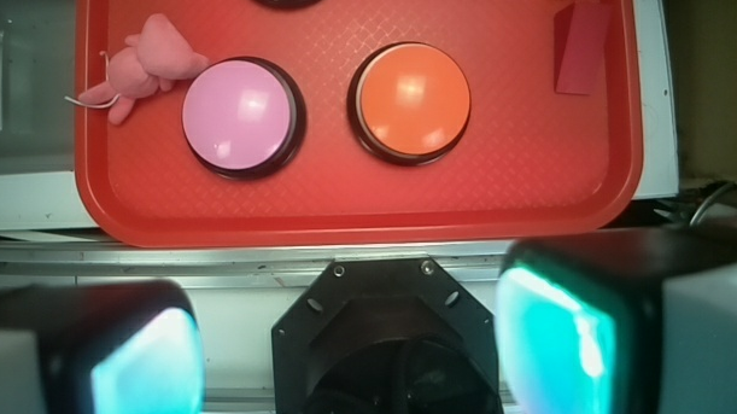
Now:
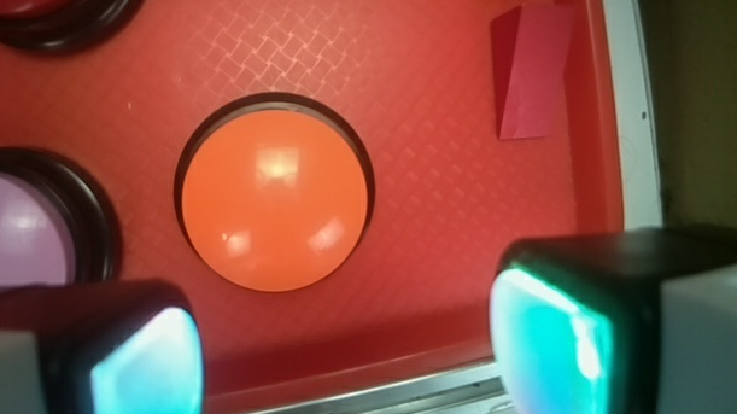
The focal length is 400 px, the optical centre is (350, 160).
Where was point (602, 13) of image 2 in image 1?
[632, 14]
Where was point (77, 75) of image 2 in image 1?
[295, 21]
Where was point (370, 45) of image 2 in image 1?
[474, 22]
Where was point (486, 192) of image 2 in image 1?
[544, 127]
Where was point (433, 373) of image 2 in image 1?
[498, 240]
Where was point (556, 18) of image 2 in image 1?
[599, 13]
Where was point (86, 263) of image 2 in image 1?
[294, 126]
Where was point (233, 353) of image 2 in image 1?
[364, 208]
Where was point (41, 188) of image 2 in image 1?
[279, 76]
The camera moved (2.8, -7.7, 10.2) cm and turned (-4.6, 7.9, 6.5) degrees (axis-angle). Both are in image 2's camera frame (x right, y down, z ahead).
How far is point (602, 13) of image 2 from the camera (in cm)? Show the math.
Same point in image 1: (632, 14)
Lens distortion: too large to triangulate
Depth ≈ 18.8 cm
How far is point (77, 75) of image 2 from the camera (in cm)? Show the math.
Same point in image 1: (295, 21)
Lens distortion: too large to triangulate
Depth ≈ 16.5 cm
